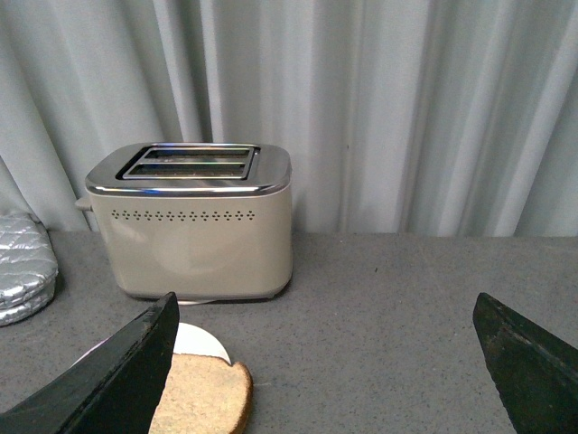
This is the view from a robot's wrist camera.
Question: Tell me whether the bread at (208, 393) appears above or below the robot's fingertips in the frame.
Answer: below

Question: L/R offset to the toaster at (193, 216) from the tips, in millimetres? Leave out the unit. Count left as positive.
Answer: +120

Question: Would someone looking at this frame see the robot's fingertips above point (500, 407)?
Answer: yes

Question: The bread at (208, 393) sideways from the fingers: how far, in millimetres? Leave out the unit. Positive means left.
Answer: +88

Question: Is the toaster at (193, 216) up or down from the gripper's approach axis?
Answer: down

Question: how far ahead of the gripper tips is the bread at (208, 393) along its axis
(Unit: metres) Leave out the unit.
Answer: 0.143

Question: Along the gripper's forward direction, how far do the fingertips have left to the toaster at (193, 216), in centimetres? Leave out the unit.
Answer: 28.8

